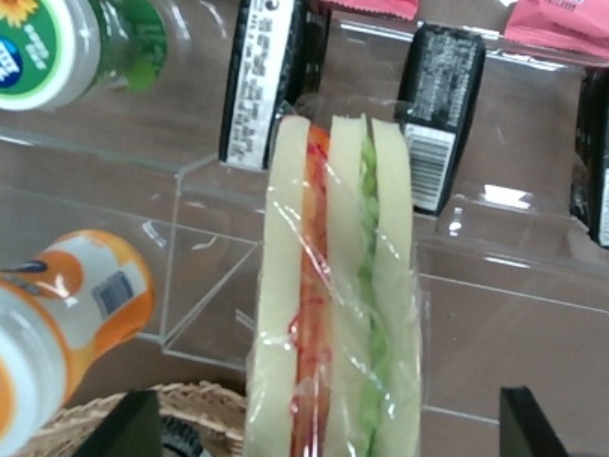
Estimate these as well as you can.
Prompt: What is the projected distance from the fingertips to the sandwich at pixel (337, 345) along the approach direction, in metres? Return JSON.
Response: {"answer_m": 0.018}

